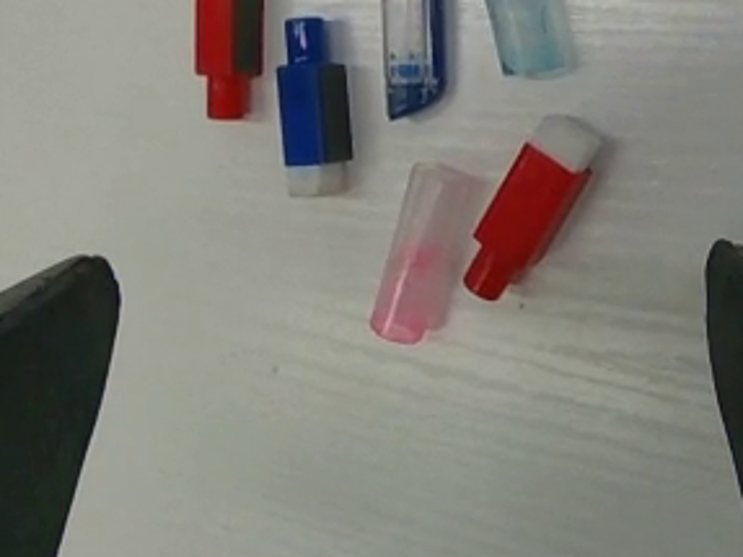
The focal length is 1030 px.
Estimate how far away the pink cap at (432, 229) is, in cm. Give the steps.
Real size ≈ 3.9 cm
Opposite edges: (401, 340), (450, 168)
Apparent size = sqrt((450 - 401)^2 + (340 - 168)^2) = 179 px
Distance from the camera = focal length * real size / apparent size = 1030 * 3.9 / 179 = 22.4 cm
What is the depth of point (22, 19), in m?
0.28
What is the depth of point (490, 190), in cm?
21.7
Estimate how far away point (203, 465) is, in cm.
25.9
